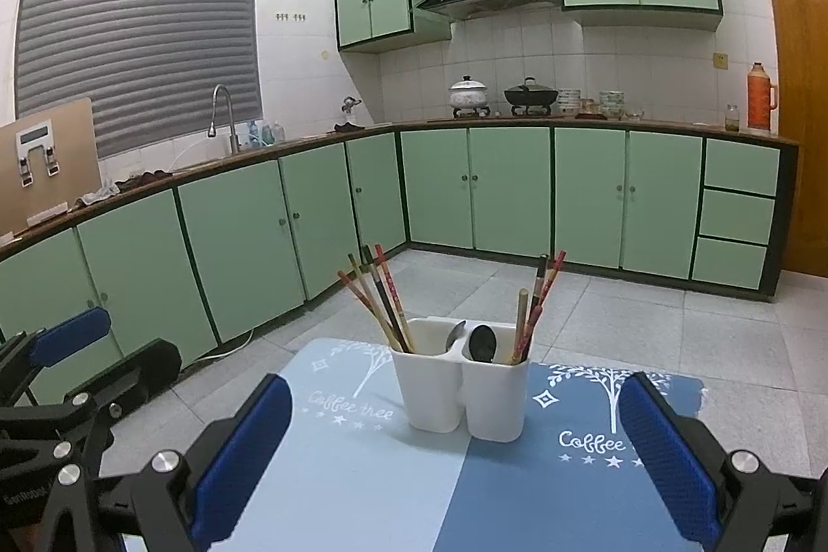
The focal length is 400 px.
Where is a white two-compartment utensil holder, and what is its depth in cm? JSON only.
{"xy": [442, 383], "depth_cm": 42.2}
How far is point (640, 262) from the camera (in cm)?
184.0
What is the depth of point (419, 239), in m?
2.517
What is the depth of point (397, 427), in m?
0.473
